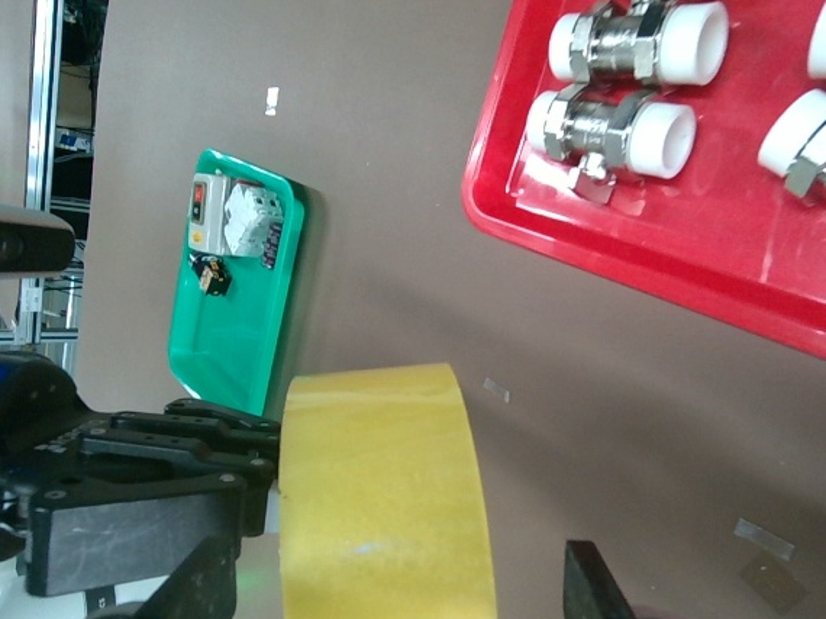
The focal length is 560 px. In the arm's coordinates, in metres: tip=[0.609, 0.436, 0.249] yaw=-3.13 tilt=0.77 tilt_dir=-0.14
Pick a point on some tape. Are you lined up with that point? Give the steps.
Tape: at (386, 545)
Going straight down, the gripper lands at: (405, 552)
Gap right in the image ≈ -0.002 m
Gap up in the image ≈ 0.004 m
Image right, in the arm's axes = (cos(yaw), sin(yaw)) = (cos(-3.13), sin(-3.13)) = (-1.000, -0.012)
Image up, in the arm's axes = (-sin(yaw), cos(yaw)) = (0.012, -1.000)
Move = gap right * image right + gap up * image up = -0.002 * (-1.000, -0.012) + 0.004 * (0.012, -1.000) = (0.002, -0.004) m
Target = tip + move = (0.609, 0.436) + (0.002, -0.004) = (0.611, 0.432) m
Length of the move = sqrt(0.002^2 + (-0.004)^2) = 0.004 m
Lined up (within 0.02 m)? 0.004 < 0.02, so yes
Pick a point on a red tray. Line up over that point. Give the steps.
Red tray: at (718, 241)
Going straight down, the gripper lands at: (405, 552)
Gap right in the image ≈ 0.011 m
Gap up in the image ≈ 0.121 m
Image right, in the arm's axes = (cos(yaw), sin(yaw)) = (cos(-3.13), sin(-3.13)) = (-1.000, -0.012)
Image up, in the arm's axes = (-sin(yaw), cos(yaw)) = (0.012, -1.000)
Move = gap right * image right + gap up * image up = 0.011 * (-1.000, -0.012) + 0.121 * (0.012, -1.000) = (-0.010, -0.121) m
Target = tip + move = (0.609, 0.436) + (-0.010, -0.121) = (0.599, 0.315) m
Length of the move = sqrt((-0.010)^2 + (-0.121)^2) = 0.121 m
Lined up to begin with (within 0.02 m)? 0.121 >= 0.02, so no
